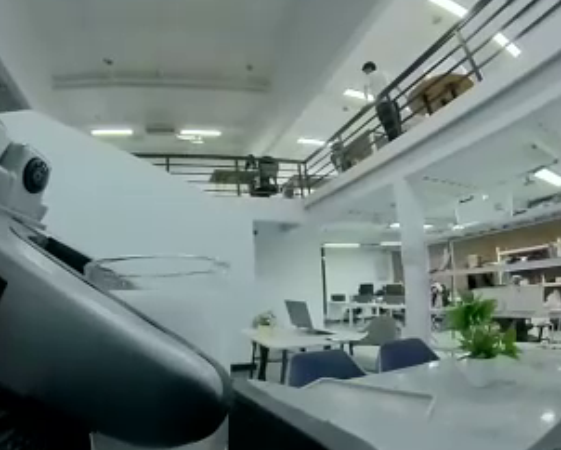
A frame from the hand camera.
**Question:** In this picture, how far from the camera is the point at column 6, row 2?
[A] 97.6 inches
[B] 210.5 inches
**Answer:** A

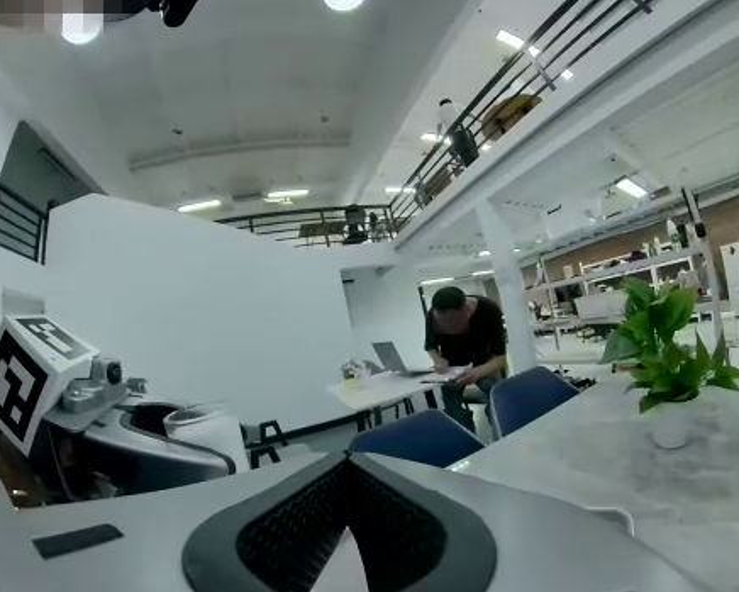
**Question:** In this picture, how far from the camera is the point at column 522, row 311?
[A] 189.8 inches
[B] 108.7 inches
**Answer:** B

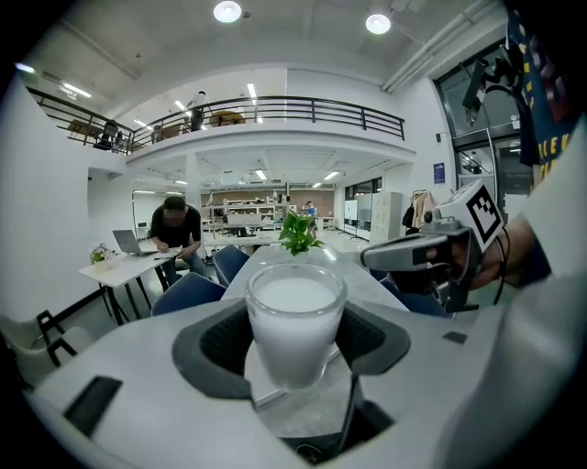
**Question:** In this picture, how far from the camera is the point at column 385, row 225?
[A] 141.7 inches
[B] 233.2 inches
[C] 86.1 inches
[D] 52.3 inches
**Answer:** A

